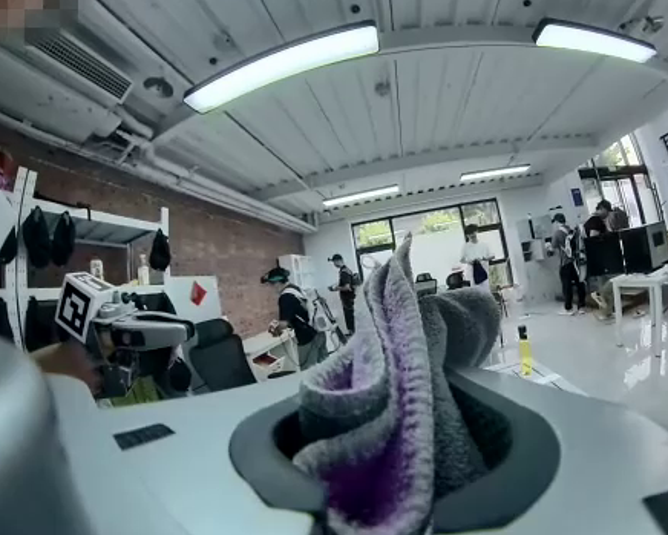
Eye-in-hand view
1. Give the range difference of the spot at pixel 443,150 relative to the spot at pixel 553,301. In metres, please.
roughly -0.53m
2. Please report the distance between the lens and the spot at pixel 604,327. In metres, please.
roughly 1.76m
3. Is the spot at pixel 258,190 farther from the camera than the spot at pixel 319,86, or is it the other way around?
the spot at pixel 258,190
